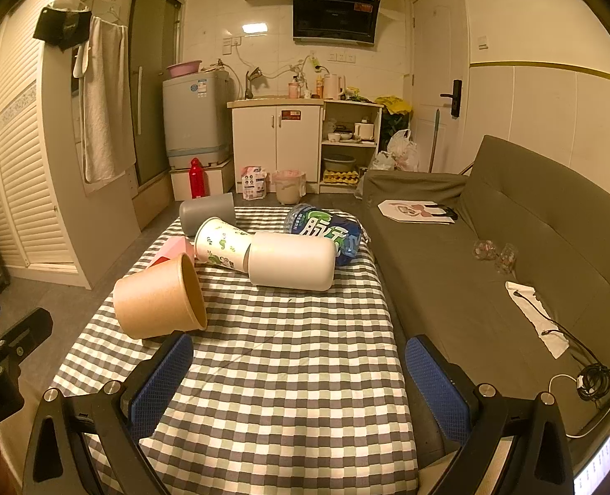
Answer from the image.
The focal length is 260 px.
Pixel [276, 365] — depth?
about 23.2 centimeters
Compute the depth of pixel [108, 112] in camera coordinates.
about 93.6 centimeters
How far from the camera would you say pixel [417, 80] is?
about 170.0 centimeters
